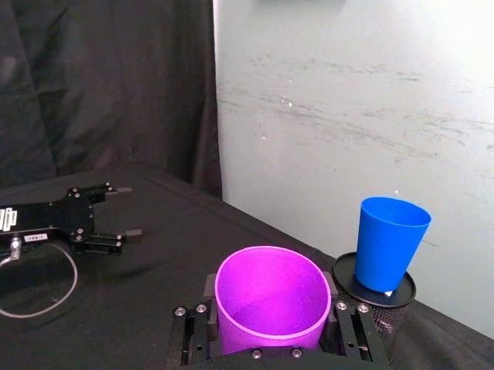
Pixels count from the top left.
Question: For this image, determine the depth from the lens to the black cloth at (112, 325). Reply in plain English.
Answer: Estimated at 35.9 cm.

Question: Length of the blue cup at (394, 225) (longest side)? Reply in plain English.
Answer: It comes to about 9.5 cm.

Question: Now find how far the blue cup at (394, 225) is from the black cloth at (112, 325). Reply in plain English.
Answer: Around 33.1 cm.

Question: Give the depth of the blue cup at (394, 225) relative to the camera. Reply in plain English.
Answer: Maybe 26.5 cm.

